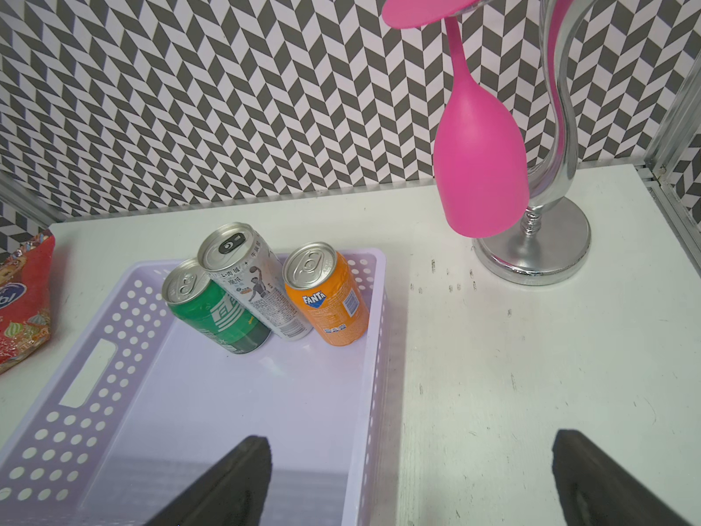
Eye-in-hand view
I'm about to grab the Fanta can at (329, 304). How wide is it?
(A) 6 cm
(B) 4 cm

(A) 6 cm

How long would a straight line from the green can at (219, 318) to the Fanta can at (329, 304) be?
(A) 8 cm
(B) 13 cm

(B) 13 cm

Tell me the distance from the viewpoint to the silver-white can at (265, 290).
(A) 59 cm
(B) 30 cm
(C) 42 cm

(B) 30 cm

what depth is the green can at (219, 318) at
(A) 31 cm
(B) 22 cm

(A) 31 cm

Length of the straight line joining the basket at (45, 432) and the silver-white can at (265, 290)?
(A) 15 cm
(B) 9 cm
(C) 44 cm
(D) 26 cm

(D) 26 cm

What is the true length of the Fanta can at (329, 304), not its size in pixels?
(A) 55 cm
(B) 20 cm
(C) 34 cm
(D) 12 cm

(D) 12 cm

